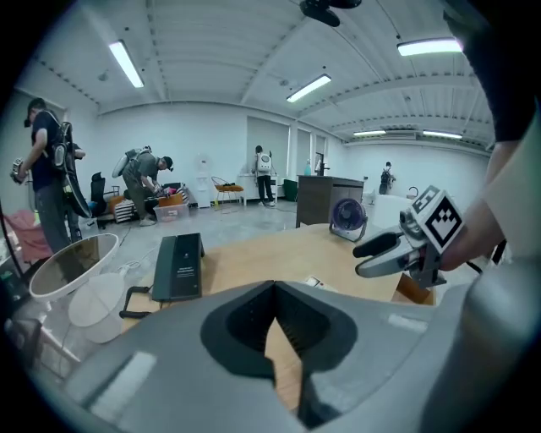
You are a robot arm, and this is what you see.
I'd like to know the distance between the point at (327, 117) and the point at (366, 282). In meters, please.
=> 4.72 metres
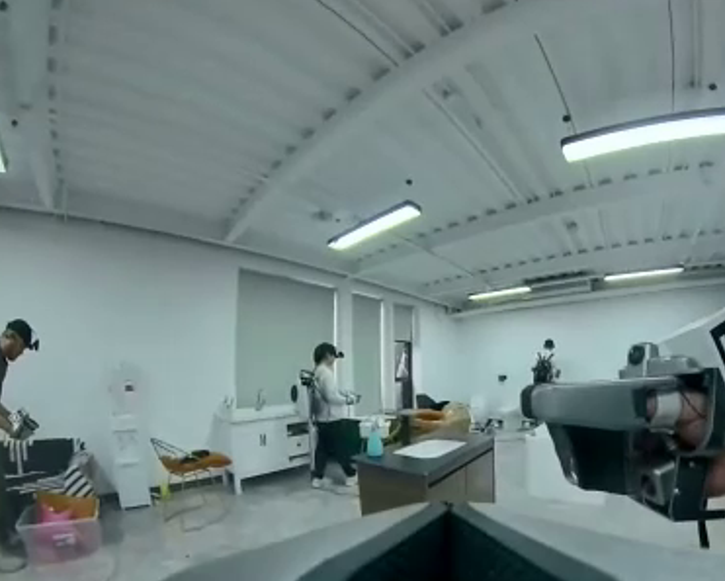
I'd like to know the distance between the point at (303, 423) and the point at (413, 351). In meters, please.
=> 2.72 metres
